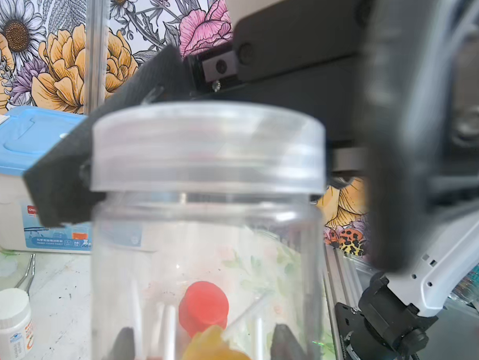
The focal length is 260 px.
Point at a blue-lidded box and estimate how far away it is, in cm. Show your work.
Position in the image: (19, 136)
Endpoints: (19, 106), (28, 250)
Apparent size = √((28 − 19)² + (250 − 106)²) = 144 px
True size ≈ 26.2 cm
Distance from the camera = focal length × true size / apparent size = 260 × 26.2 / 144 = 47.3 cm
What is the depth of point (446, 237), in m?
0.348
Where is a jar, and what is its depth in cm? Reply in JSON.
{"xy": [194, 335], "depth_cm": 5.5}
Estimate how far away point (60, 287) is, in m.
0.440
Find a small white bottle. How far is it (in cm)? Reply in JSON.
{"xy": [6, 308], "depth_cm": 30.7}
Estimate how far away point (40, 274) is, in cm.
45.1
